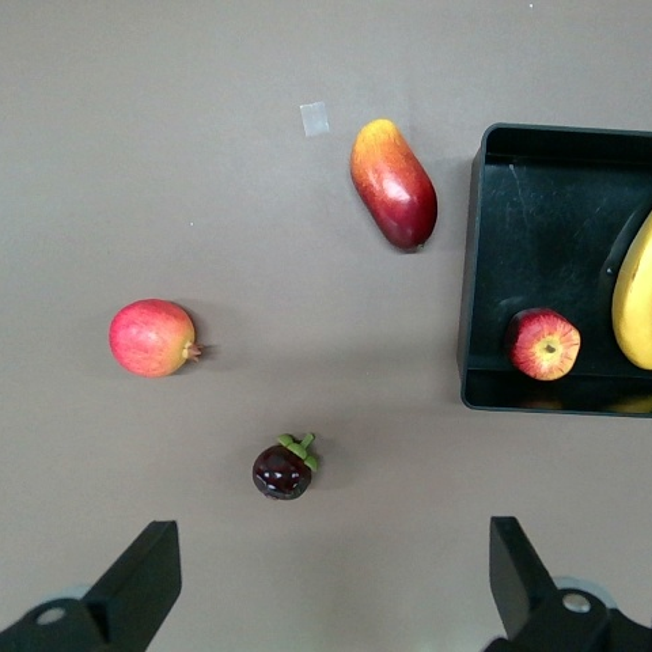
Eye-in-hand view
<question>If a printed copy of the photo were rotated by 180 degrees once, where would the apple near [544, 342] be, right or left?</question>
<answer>left</answer>
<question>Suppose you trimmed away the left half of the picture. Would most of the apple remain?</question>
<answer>yes</answer>
